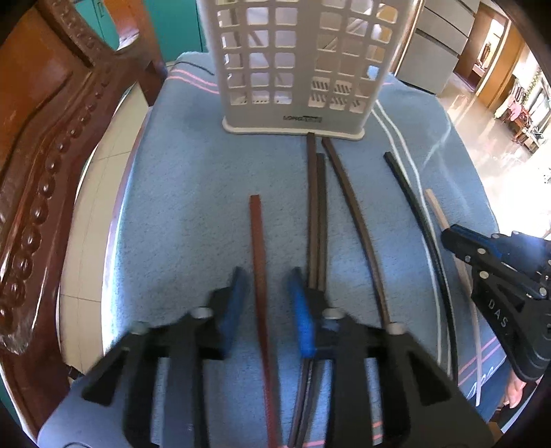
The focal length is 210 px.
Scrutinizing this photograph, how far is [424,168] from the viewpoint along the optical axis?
0.159 metres

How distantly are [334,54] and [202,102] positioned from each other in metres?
0.135

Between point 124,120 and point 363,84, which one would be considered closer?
point 363,84

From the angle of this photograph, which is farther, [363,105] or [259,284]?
[363,105]

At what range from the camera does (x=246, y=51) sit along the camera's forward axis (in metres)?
0.106

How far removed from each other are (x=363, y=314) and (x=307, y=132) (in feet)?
0.493

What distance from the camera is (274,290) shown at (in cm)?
12.0

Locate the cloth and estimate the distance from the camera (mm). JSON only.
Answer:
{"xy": [179, 214], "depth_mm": 135}

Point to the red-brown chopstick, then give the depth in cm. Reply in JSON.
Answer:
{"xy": [258, 262], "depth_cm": 12.5}

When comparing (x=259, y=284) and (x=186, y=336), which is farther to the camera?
(x=259, y=284)

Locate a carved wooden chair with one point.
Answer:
[41,145]

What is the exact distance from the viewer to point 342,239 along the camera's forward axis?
5.26 inches

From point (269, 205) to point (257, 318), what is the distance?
0.242 ft

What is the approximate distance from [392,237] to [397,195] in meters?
0.040

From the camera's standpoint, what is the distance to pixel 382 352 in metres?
0.063

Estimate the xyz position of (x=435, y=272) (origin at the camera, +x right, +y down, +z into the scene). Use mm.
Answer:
(129, 38, 121)

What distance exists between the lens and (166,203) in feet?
0.442

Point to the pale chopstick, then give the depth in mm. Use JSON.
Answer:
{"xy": [436, 209], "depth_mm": 142}

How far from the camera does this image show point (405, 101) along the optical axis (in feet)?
0.617

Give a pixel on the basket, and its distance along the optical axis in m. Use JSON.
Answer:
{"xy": [293, 69], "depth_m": 0.119}

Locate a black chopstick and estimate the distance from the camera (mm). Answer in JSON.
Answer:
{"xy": [417, 210], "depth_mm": 140}

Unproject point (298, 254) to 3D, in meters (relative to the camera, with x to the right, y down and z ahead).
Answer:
(0.019, 0.020, 0.129)

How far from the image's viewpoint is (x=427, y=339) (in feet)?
0.328
